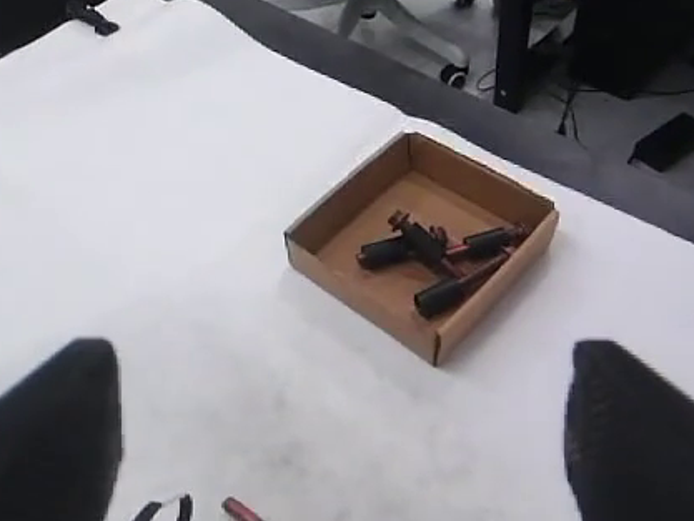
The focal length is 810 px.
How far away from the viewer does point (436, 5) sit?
approximately 209.7 centimetres
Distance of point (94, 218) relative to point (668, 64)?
approximately 159.0 centimetres
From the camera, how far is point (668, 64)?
approximately 188.8 centimetres
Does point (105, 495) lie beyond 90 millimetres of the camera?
yep
